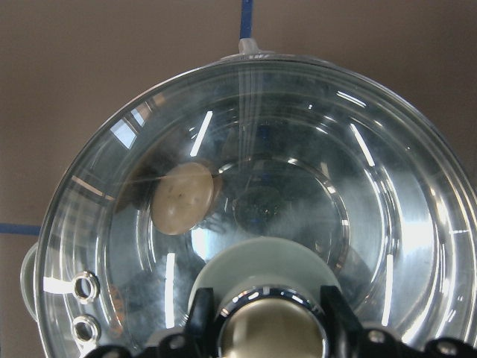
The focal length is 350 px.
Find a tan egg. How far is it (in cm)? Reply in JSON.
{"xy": [184, 192], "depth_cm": 23.2}
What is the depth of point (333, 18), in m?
0.307
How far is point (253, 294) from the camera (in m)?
0.139
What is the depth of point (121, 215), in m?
0.204
